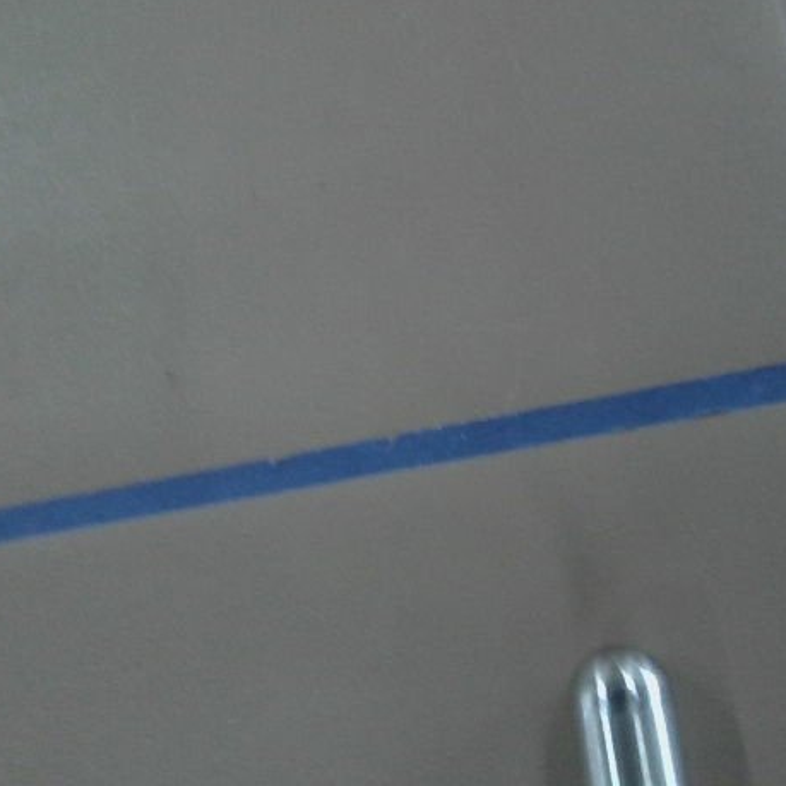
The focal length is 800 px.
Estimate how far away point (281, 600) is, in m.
0.215
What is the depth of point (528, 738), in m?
0.197
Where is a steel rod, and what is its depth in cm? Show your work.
Pixel: (625, 726)
Edges: (578, 727), (673, 715)
Apparent size = √((673 − 578)² + (727 − 715)²) = 96 px
Physical size ≈ 2.3 cm
Distance from the camera = focal length × physical size ÷ apparent size = 800 × 2.3 ÷ 96 = 19.2 cm
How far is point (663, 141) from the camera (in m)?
0.224
